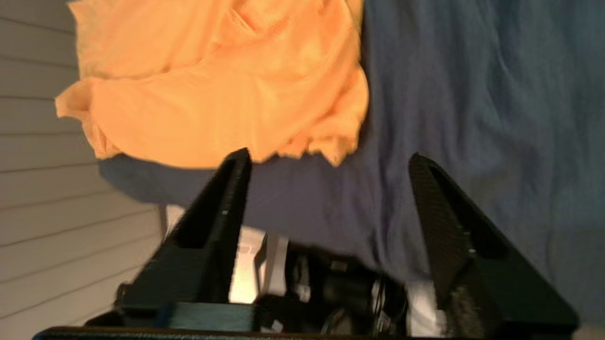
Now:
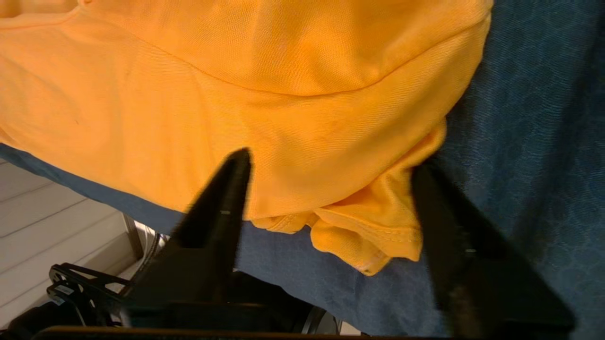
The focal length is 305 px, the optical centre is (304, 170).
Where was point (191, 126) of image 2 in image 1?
[250, 106]
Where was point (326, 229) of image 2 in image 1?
[315, 139]
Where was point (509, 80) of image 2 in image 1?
[380, 53]
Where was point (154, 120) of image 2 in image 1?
[231, 108]
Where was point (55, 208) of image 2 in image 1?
[111, 266]
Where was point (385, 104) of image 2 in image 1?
[329, 62]
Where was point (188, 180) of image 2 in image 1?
[245, 138]
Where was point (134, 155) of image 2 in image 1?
[216, 133]
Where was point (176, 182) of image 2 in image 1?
[238, 142]
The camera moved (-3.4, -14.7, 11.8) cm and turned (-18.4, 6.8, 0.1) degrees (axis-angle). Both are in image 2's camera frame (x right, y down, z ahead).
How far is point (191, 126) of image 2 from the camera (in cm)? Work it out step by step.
In image 1: (250, 106)
Lens distortion: small
Corrected for the turn = (250, 106) rotated by (18.4, -6.8, -0.1) degrees = (201, -12)
Parallax in y = -12 − 126 = -138 px
Pixels from centre = -12 − 170 = -182 px
Depth = (focal length × move down − pixels from centre × move ahead) ÷ parallax = (305 × (-14.7) − (-182) × 11.8) ÷ (-138) = (-4483.5 − (-2147.6)) ÷ (-138) = -2335.9 ÷ (-138) = 16.9 cm
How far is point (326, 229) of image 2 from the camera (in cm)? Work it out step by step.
In image 1: (315, 139)
Lens distortion: small
Corrected for the turn = (315, 139) rotated by (18.4, -6.8, -0.1) degrees = (278, 33)
Parallax in y = 33 − 229 = -196 px
Pixels from centre = 33 − 170 = -137 px
Depth = (focal length × move down − pixels from centre × move ahead) ÷ parallax = (305 × (-14.7) − (-137) × 11.8) ÷ (-196) = (-4483.5 − (-1616.6)) ÷ (-196) = -2866.9 ÷ (-196) = 14.6 cm
